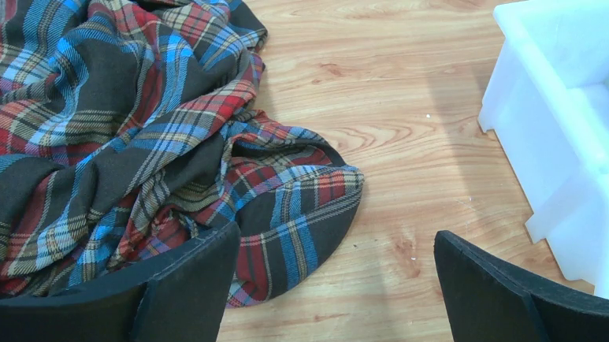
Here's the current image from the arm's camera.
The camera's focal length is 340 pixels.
end effector advance needed to reach the plaid shirt @ (143,159) ... 1.9 in
camera-to-white bin @ (588,165) distance ... 6.0 in
the plaid shirt @ (143,159) lateral position vs fingertips ... 4.2 in to the left
